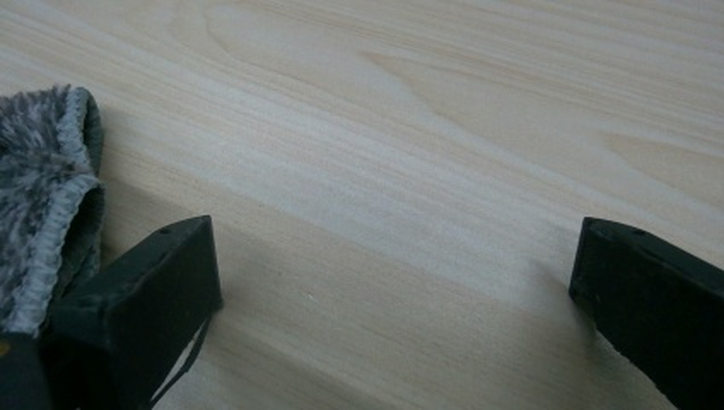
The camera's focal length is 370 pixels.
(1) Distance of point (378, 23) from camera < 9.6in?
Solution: yes
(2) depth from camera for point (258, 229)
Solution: That's 106mm.
